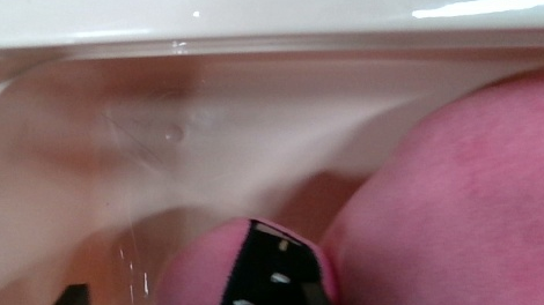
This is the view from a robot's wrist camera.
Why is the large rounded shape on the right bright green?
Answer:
It isn't green; it's pink.
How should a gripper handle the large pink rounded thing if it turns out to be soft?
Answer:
Close slowly and squeeze gently.
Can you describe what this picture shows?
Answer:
It is a close-up of smooth, rounded pink shapes, one with a dark patch on it, against a glossy pale surface with a white rim along the top.
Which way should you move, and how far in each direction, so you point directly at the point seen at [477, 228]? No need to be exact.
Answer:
Approximately 8 cm to the right and 4 cm up.
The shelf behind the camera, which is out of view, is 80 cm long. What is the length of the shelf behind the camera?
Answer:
80 cm
